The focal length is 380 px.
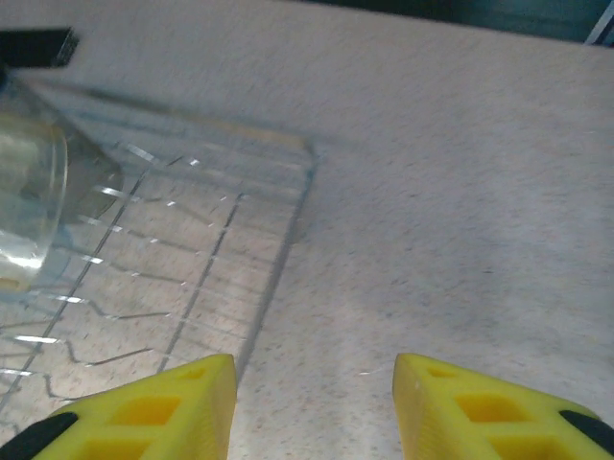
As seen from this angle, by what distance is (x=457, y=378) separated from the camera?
2.96 inches

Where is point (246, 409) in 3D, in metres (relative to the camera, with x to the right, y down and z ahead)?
(-0.051, 0.143, 0.304)

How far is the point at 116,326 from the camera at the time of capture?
34.2 cm

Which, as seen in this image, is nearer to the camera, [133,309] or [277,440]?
[277,440]

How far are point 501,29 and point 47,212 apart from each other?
1.856 feet

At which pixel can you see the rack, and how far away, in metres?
(201,240), 0.377 metres

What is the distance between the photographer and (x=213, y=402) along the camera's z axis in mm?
75

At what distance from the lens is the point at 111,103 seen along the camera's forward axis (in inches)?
18.56

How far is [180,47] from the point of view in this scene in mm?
514

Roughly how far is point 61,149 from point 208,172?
144mm

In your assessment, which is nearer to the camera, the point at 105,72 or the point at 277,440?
the point at 277,440

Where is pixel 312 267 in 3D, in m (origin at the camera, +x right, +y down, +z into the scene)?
(0.004, 0.032, 0.357)

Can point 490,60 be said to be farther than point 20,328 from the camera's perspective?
Yes

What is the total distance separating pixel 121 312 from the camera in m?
0.35

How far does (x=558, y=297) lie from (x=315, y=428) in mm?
241

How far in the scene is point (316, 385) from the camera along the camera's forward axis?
1.015ft

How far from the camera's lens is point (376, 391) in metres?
0.30

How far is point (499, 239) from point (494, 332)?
9.1 centimetres
